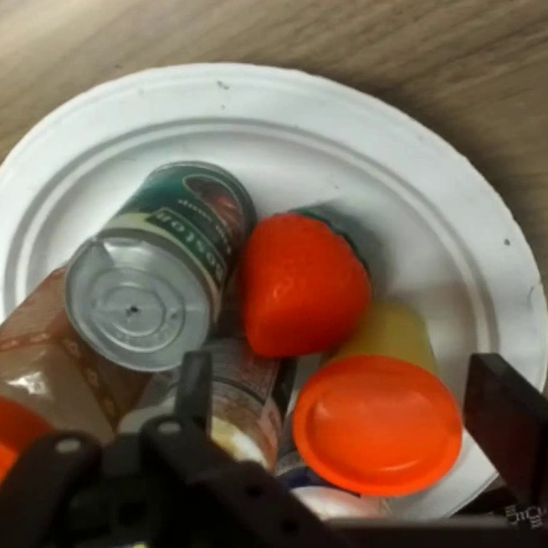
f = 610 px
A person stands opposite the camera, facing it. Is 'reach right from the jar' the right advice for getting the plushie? no
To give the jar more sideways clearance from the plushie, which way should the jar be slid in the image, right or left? left
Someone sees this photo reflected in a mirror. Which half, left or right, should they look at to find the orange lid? left
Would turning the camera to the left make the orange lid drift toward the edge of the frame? yes
